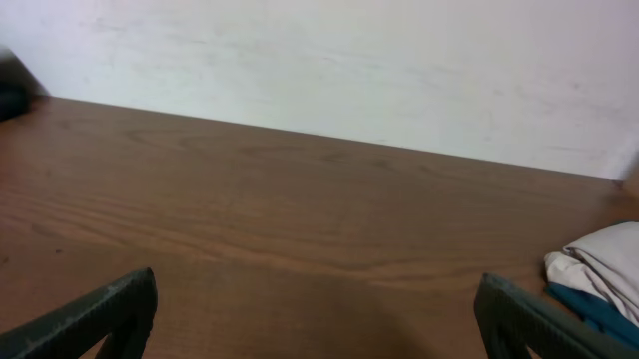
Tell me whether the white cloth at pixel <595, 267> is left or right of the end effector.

right

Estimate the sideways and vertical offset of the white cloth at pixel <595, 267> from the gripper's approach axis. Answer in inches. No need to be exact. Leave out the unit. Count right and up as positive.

11, -6

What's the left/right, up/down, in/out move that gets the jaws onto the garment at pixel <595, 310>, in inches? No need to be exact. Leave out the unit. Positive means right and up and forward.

10, -7, 6

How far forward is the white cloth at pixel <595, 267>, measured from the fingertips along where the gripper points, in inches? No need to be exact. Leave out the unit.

7

